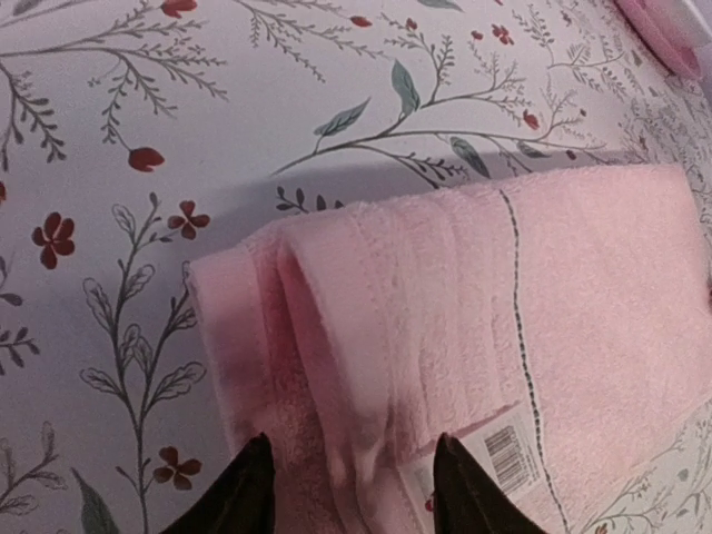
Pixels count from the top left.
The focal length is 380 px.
### To reach the label at column 501, row 444 from the image centre, should the gripper move towards or away from the image's left edge?
away from

### Sweeping sideways from the photo's centre, which direction gets you to the edge without ever passing the label at column 501, row 444, left or right?
left

